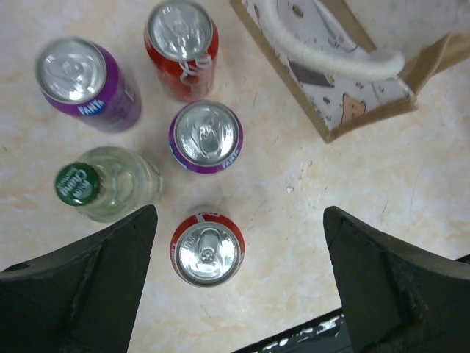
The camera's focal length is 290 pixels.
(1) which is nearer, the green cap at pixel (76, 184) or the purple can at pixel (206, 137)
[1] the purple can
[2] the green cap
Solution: 2
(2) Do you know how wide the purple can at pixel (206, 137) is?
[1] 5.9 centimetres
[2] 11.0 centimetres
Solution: 1
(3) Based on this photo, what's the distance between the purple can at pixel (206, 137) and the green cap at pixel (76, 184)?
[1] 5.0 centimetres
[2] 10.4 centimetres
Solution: 2
